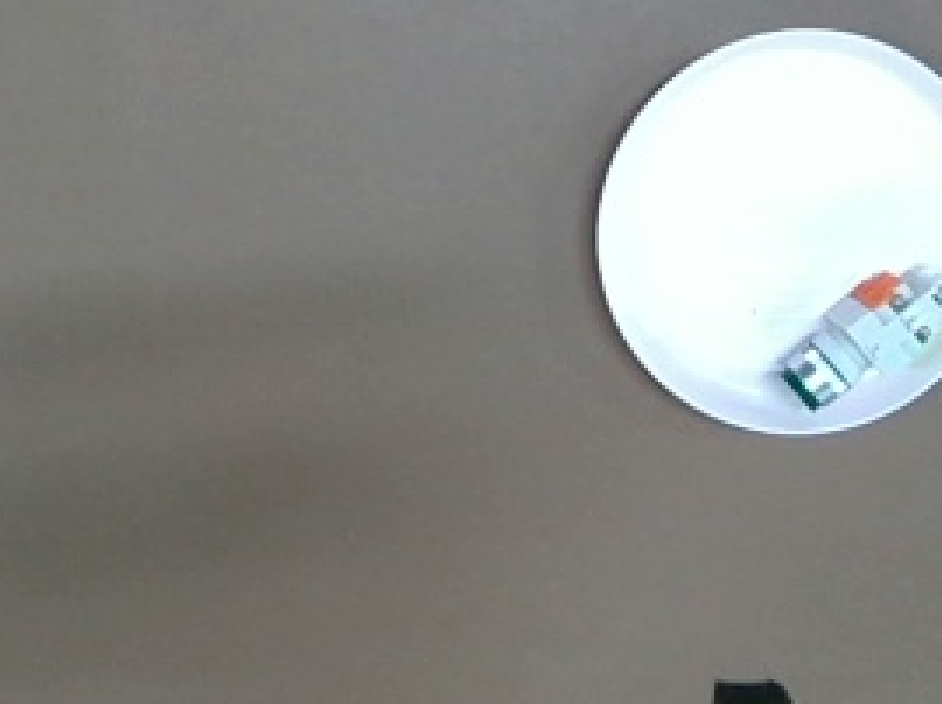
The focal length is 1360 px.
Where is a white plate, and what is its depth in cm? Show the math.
Location: (803, 162)
Opposite edges: (803, 33), (803, 432)
Apparent size = 432 - 33 = 399 px
True size ≈ 18.2 cm
Distance from the camera = focal length * true size / apparent size = 1360 * 18.2 / 399 = 62.0 cm
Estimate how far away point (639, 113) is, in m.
0.611
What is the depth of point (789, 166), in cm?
62.0
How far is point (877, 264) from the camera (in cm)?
62.3
